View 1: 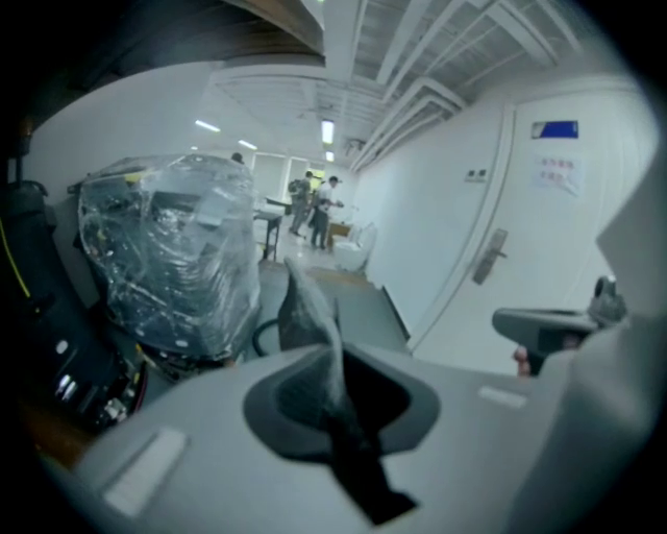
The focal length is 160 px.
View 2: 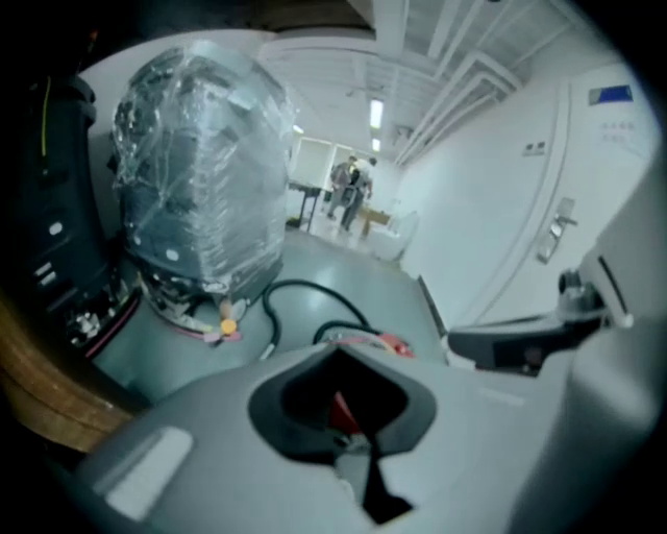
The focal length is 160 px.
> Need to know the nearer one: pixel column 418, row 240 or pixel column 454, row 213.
Pixel column 454, row 213
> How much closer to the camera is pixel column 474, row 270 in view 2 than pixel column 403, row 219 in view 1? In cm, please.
95 centimeters
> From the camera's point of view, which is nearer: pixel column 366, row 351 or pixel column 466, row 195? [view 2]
Pixel column 366, row 351
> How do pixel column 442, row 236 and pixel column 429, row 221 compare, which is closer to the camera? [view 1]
Pixel column 442, row 236
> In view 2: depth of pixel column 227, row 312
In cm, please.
61 centimeters
